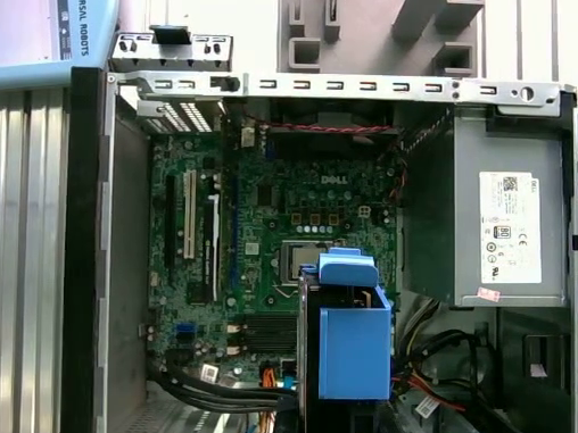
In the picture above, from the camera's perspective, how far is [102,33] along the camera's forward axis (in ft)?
1.452

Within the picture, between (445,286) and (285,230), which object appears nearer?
(445,286)

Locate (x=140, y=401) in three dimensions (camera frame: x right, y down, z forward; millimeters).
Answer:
(-142, 177, 426)

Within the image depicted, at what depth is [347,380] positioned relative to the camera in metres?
0.119

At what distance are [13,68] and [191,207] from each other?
0.723 feet

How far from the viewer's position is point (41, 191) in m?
0.471

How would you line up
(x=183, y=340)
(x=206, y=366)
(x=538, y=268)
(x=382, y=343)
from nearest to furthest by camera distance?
1. (x=382, y=343)
2. (x=538, y=268)
3. (x=206, y=366)
4. (x=183, y=340)

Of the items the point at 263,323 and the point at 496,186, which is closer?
the point at 496,186

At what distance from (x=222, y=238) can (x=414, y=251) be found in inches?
6.95

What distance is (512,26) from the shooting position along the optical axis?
484 millimetres

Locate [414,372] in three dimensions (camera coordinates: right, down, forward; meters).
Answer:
(0.119, 0.147, 0.412)

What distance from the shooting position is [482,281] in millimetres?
302

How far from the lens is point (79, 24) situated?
444 millimetres

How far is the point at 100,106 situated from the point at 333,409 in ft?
0.839

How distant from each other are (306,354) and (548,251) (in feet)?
0.816

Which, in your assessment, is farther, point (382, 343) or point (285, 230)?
point (285, 230)

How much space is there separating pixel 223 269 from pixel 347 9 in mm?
303

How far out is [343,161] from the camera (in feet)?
1.484

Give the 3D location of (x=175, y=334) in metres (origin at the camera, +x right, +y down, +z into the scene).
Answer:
(-0.110, 0.115, 0.437)

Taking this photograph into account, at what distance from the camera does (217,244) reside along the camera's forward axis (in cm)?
37.5

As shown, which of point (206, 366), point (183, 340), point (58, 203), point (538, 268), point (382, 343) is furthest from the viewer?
point (58, 203)

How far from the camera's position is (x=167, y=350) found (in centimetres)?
41.9

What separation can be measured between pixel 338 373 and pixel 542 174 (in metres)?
0.261
